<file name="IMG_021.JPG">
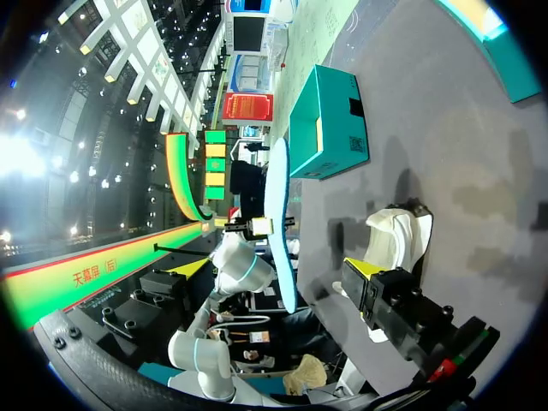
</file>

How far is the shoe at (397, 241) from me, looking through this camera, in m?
about 0.23 meters
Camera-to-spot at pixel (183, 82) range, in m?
about 6.14 meters
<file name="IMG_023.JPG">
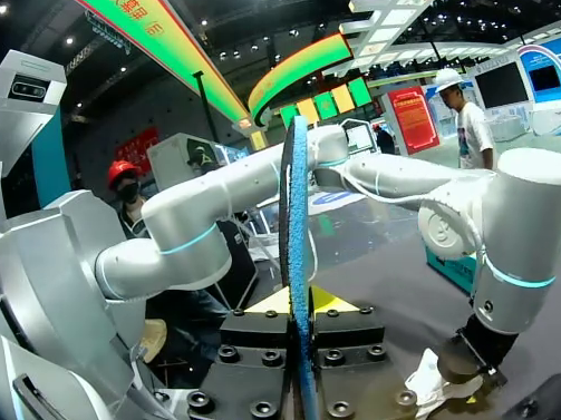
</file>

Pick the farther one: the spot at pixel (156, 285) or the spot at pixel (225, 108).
the spot at pixel (225, 108)
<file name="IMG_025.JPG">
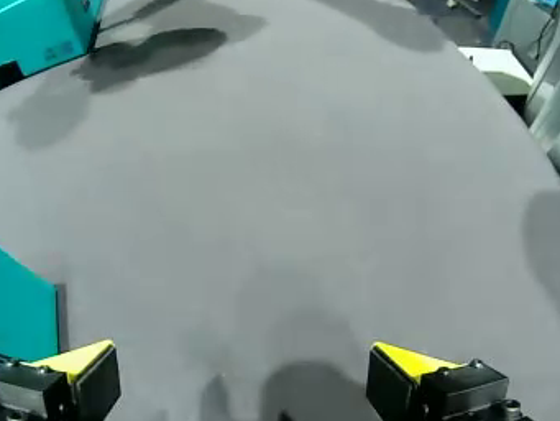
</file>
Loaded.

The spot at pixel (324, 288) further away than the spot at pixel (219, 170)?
no
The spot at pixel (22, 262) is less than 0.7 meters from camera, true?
yes
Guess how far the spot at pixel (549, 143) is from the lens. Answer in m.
about 0.61 meters
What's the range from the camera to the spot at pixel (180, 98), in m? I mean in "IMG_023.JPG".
about 6.62 meters
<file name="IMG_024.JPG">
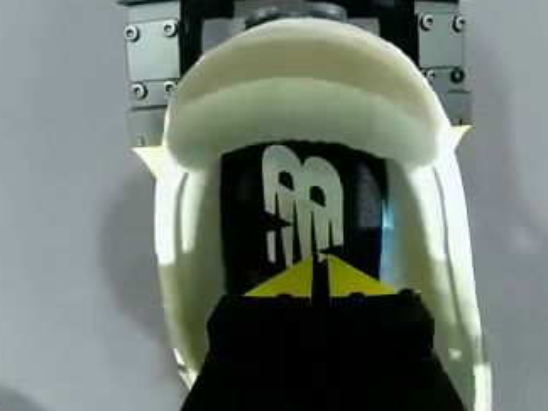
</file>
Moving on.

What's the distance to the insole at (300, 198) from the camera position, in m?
about 0.13 meters
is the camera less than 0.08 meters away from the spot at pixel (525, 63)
no
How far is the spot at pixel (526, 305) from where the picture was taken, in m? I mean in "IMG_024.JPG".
about 0.17 meters
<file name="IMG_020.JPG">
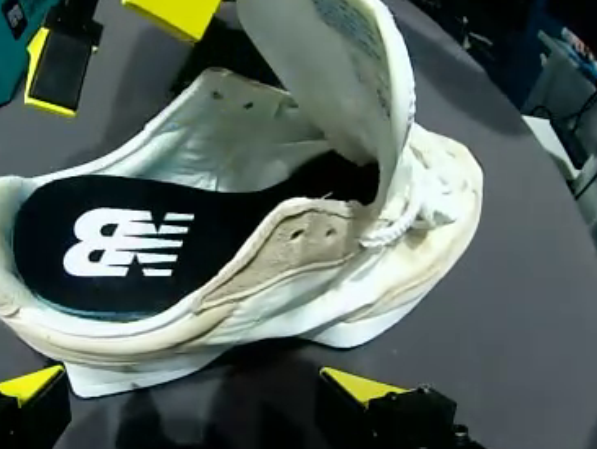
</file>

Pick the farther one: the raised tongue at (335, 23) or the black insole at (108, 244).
the black insole
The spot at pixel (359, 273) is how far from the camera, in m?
about 0.15 meters
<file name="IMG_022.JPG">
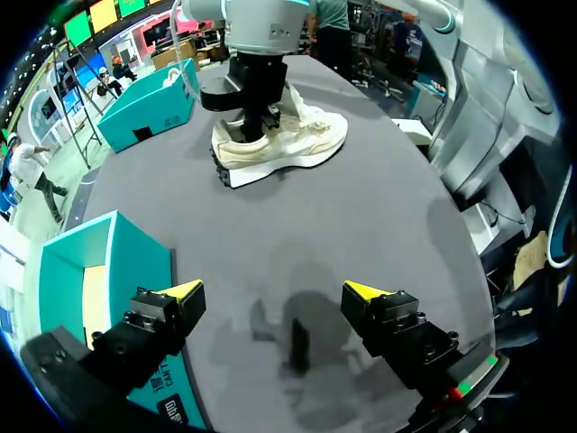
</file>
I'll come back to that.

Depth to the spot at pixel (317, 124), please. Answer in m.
about 0.31 meters
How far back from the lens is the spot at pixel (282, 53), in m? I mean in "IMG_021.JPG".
about 4.95 meters
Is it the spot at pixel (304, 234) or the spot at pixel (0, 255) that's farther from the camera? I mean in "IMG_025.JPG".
the spot at pixel (304, 234)
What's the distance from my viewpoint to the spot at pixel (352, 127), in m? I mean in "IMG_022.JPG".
about 0.43 meters
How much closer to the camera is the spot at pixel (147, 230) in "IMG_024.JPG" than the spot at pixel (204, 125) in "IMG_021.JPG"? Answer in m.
7.37 meters
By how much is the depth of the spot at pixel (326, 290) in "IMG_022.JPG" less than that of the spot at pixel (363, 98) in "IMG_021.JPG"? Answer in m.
0.18 meters
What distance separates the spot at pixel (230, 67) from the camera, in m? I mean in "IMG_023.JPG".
about 6.81 meters
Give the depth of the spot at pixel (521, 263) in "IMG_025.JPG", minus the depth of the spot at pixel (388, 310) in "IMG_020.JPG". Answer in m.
0.12 meters
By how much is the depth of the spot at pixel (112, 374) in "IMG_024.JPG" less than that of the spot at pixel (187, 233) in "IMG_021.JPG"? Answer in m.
7.23 meters
